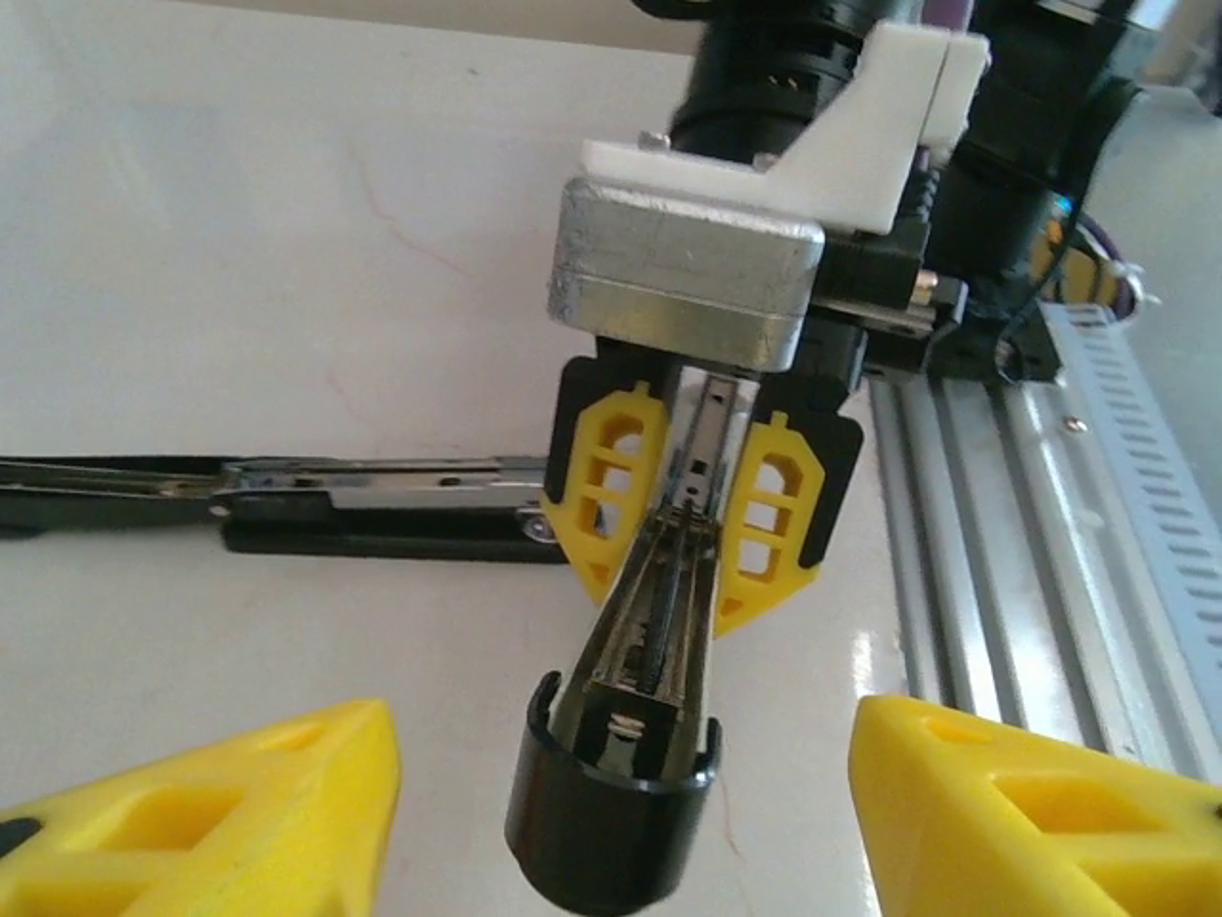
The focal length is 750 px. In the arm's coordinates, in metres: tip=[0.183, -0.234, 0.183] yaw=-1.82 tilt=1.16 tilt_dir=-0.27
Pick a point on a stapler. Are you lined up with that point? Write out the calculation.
Stapler: pixel (659, 640)
Going straight down, the gripper lands at: (622, 757)
Error right in the picture ≈ 0.007 m
Error up in the picture ≈ 0.025 m
Picture right, in the arm's axes = (cos(yaw), sin(yaw)) = (cos(-1.82), sin(-1.82)) = (-0.247, -0.969)
Picture up, in the arm's axes = (-sin(yaw), cos(yaw)) = (0.969, -0.247)
Move = error right × picture right + error up × picture up = 0.007 × (-0.247, -0.969) + 0.025 × (0.969, -0.247) = (0.022, -0.013) m
Target = tip + move = (0.183, -0.234) + (0.022, -0.013) = (0.205, -0.247) m
Distance to move = √(0.022² + (-0.013)²) = 0.026 m
Lined up (within 0.02 m)? 0.026 ≥ 0.02, so no
